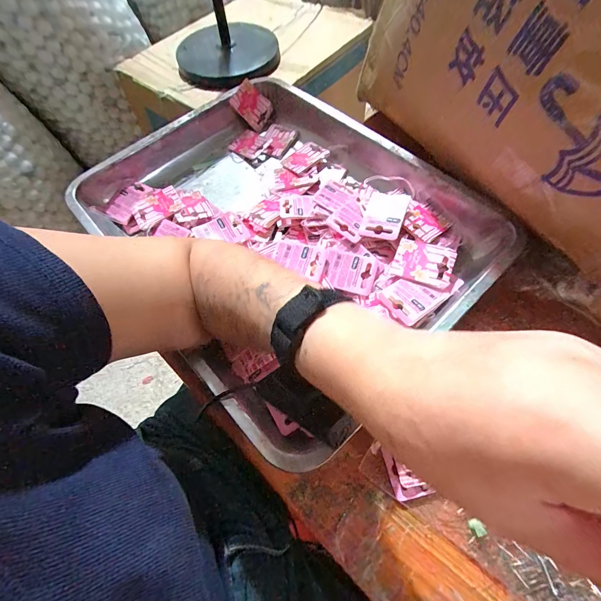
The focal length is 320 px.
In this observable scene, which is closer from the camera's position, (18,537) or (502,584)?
(18,537)

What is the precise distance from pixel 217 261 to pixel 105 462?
15.3 centimetres

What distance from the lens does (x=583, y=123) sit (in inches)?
8.77

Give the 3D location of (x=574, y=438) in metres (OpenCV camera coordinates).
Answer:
(0.069, 0.035, 0.080)

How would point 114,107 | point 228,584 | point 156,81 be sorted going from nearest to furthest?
1. point 228,584
2. point 156,81
3. point 114,107

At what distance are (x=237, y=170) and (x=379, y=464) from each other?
41.1cm

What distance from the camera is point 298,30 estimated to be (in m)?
1.098

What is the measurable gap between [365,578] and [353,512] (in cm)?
4.3

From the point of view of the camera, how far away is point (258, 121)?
495 millimetres

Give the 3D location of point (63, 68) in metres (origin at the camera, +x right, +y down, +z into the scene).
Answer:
(-0.753, -0.736, 1.013)

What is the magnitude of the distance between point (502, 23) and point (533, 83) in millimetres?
53

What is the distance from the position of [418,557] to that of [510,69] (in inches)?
15.42

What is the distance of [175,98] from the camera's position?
2.967 ft

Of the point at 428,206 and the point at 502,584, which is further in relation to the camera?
the point at 428,206

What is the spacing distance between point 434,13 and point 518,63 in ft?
0.353

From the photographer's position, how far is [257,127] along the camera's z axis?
49.4 centimetres

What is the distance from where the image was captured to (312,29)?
1.122 meters

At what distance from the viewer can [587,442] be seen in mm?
78

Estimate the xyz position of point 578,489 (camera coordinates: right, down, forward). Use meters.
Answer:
(0.070, 0.047, 0.080)

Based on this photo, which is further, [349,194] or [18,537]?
[349,194]

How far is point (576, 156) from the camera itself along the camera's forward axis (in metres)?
0.234

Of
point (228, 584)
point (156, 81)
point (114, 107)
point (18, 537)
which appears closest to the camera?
point (18, 537)

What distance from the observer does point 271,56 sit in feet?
3.204
